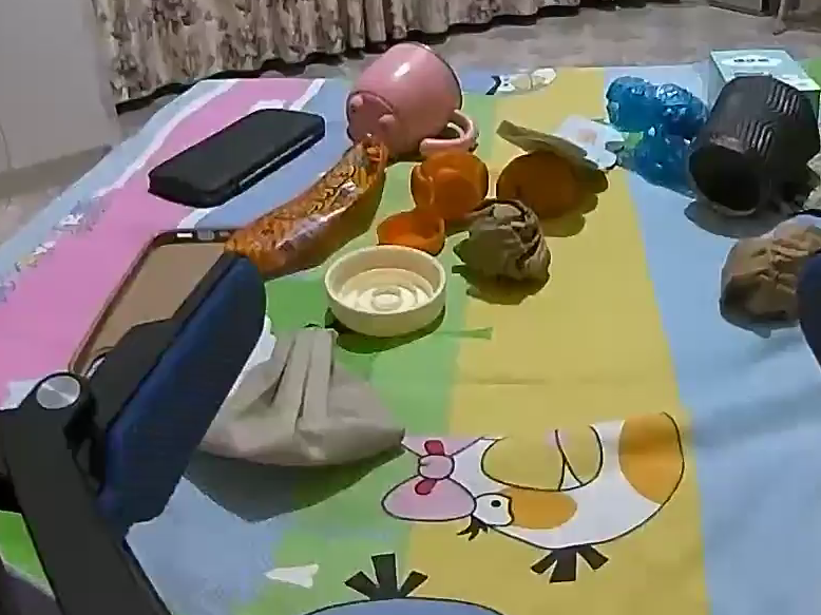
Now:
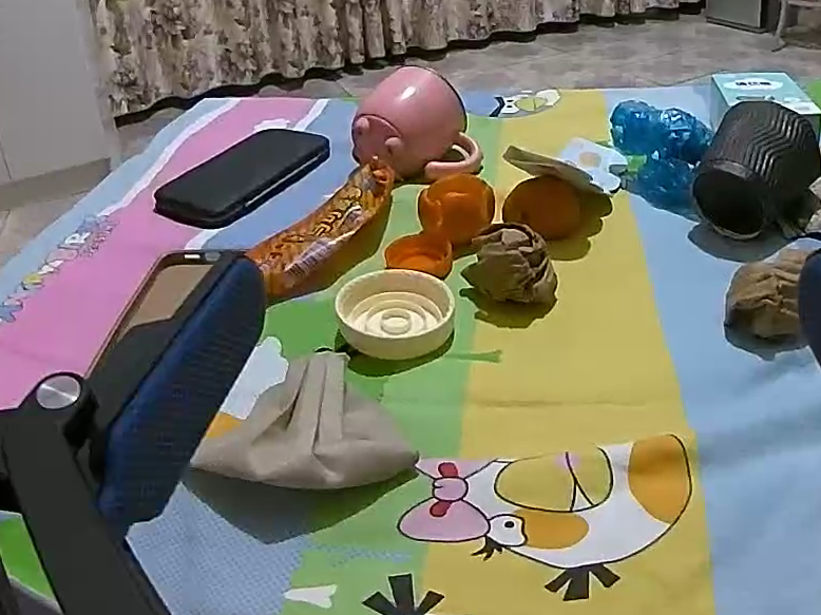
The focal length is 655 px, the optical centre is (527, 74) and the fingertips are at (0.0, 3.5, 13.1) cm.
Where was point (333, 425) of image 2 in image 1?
[318, 401]
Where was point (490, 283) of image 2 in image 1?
[482, 259]
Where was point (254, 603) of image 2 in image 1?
[236, 582]
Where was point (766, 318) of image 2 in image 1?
[762, 294]
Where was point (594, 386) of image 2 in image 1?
[586, 363]
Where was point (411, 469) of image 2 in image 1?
[396, 447]
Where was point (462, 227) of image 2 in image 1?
[455, 203]
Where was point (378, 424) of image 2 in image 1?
[364, 401]
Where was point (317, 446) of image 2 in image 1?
[301, 422]
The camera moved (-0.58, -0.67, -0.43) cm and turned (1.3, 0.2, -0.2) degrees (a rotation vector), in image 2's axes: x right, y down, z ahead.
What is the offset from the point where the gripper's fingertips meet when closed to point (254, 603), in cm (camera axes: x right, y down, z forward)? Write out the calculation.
In image 1: (236, 582)
Lens distortion: too large to triangulate
Depth: about 14.7 cm
Right of the camera: about -9.0 cm
Down from the camera: about 17.5 cm
From the fingertips = (right, down, depth) - fingertips = (-9.0, 17.5, 14.7) - (0.0, 3.5, 13.1) = (-9.0, 14.0, 1.6) cm
Between the fingers? no
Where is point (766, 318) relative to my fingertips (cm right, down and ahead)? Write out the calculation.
In image 1: (762, 294)
Lens distortion: too large to triangulate
Depth: about 27.8 cm
Right of the camera: about 11.3 cm
Down from the camera: about 11.5 cm
From the fingertips = (right, down, depth) - fingertips = (11.3, 11.5, 27.8) - (0.0, 3.5, 13.1) = (11.3, 8.0, 14.7) cm
Between the fingers? no
